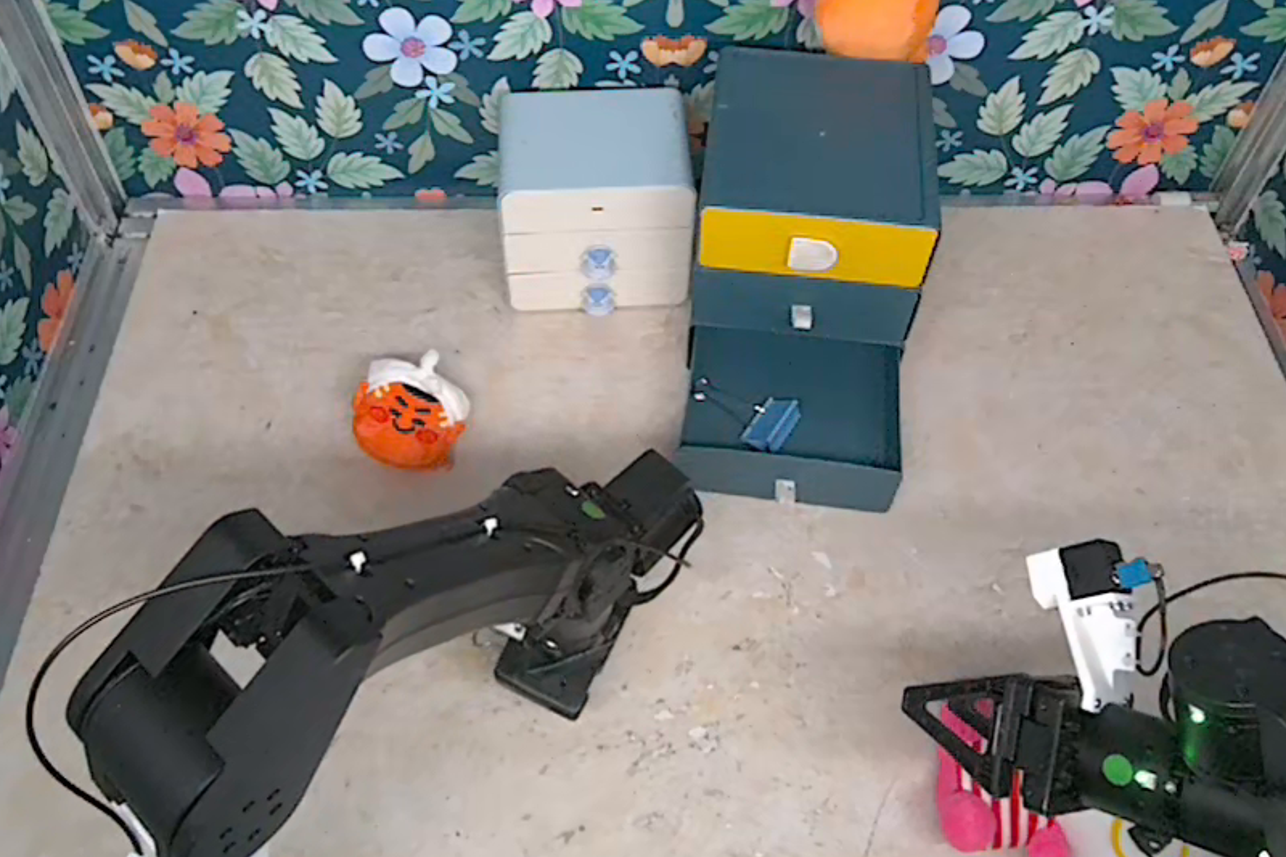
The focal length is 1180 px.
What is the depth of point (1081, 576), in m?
0.672
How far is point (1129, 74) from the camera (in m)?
1.155
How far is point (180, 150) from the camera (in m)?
1.220
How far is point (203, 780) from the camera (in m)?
0.470
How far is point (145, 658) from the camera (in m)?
0.498
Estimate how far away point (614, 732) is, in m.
0.885
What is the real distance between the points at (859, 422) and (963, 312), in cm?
19.2
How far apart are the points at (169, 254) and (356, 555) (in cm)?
76.4
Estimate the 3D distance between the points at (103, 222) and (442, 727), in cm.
68.1
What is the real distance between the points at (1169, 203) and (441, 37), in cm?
77.2
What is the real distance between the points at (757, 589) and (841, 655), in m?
0.083
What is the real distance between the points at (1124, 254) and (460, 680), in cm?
77.9
